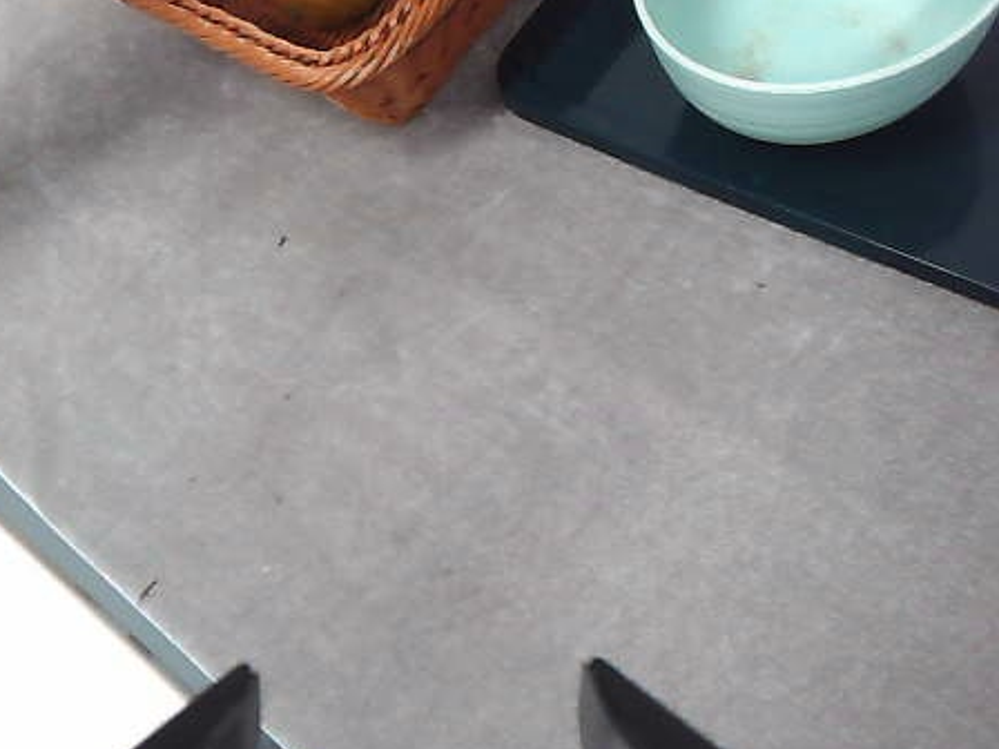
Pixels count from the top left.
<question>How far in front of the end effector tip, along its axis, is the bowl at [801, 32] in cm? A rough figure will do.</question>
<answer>31 cm</answer>
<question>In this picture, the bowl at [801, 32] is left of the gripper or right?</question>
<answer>right</answer>
